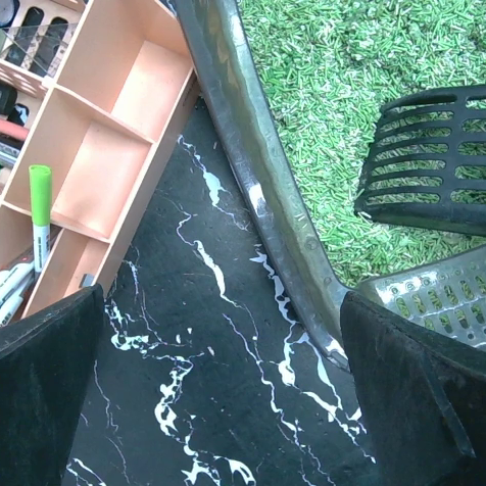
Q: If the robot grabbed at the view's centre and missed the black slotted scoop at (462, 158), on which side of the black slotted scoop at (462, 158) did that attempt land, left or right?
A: left
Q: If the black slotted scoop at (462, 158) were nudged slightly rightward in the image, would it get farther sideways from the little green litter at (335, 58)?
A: yes
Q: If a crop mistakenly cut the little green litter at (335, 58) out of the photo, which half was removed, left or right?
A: right
